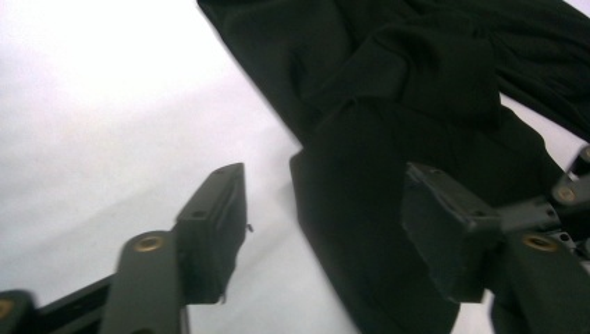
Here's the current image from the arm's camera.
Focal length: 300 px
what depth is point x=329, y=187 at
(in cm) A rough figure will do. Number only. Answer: 16
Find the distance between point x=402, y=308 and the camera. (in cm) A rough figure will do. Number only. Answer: 13
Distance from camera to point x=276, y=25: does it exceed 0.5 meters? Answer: No.
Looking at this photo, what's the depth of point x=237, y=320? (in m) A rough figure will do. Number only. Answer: 0.12
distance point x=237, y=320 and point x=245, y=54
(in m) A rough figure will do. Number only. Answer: 0.16
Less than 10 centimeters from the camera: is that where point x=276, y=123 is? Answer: No.
